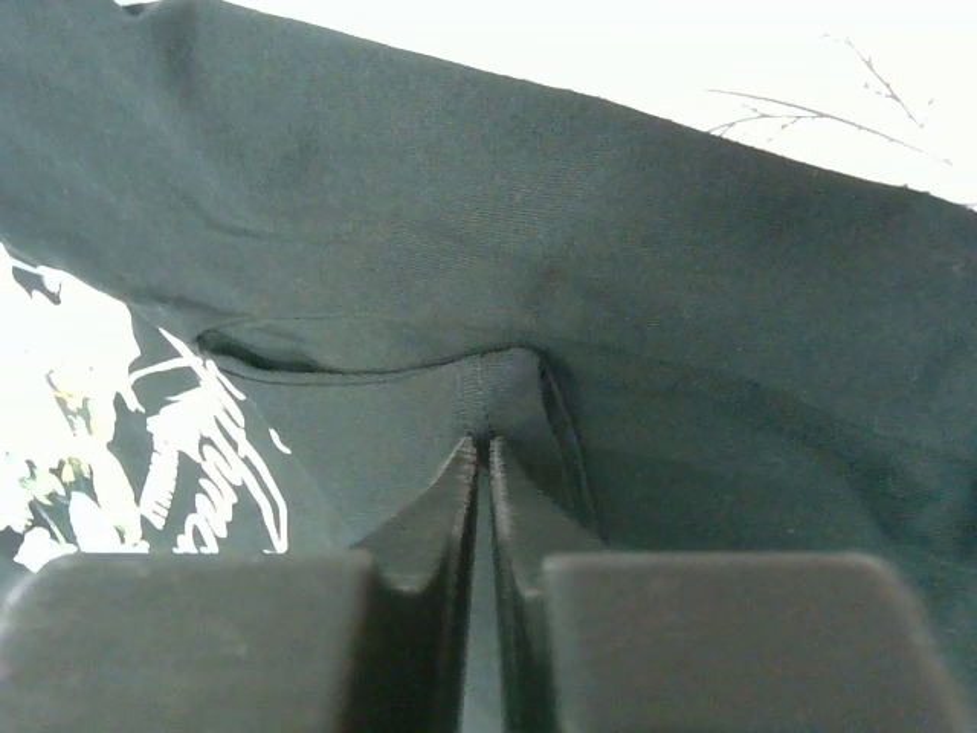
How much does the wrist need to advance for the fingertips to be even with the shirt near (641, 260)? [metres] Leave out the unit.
0.013
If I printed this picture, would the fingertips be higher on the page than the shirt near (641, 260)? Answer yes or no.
No
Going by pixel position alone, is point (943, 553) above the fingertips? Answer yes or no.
No
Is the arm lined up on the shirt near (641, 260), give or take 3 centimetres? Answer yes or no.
No
